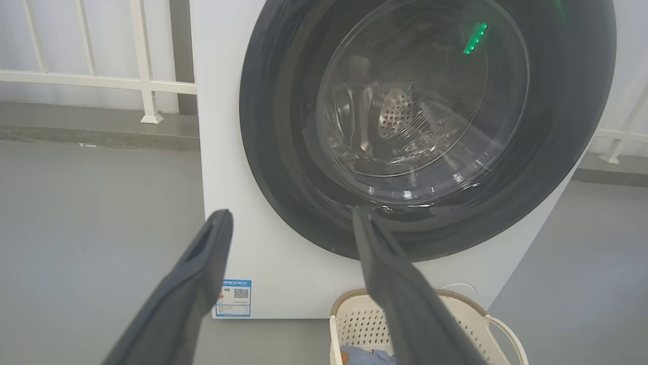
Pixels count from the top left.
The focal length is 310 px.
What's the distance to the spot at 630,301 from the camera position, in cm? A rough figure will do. 80 cm.
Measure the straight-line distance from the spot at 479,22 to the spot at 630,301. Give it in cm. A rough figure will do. 88 cm.
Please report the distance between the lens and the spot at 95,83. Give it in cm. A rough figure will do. 98 cm.
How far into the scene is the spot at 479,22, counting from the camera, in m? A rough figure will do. 0.37 m.
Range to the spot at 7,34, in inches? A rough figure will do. 33 in.
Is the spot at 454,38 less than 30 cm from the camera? No.
